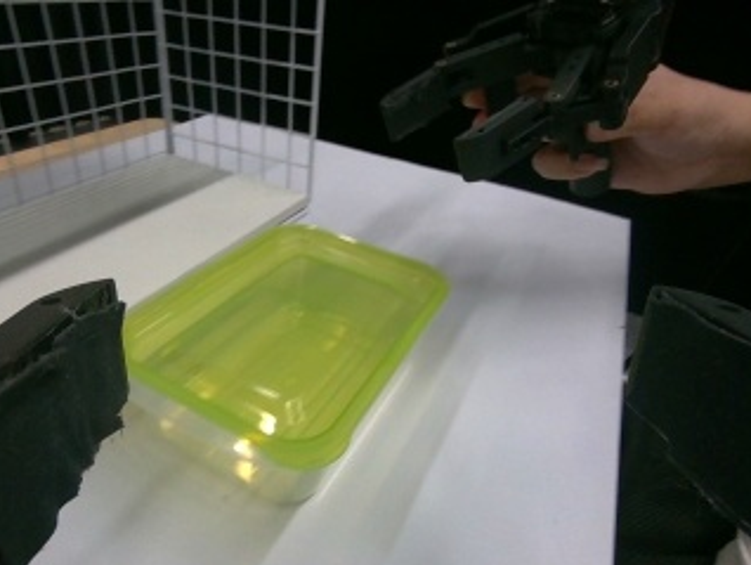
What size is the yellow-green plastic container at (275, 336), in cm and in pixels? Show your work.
True size ~ 13.9 cm
Edge pixels: (192, 450), (333, 234)
Apparent size = sqrt((333 - 192)**2 + (450 - 234)**2) = 258 px
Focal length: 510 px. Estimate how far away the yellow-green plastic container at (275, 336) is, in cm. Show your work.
Depth = focal length * true size / apparent size = 510 * 13.9 / 258 = 27.5 cm
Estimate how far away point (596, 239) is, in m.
0.449
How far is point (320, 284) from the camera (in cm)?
32.2
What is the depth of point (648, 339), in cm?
8.4
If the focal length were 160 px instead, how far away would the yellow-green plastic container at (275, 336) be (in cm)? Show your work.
Depth = focal length * true size / apparent size = 160 * 13.9 / 258 = 8.6 cm
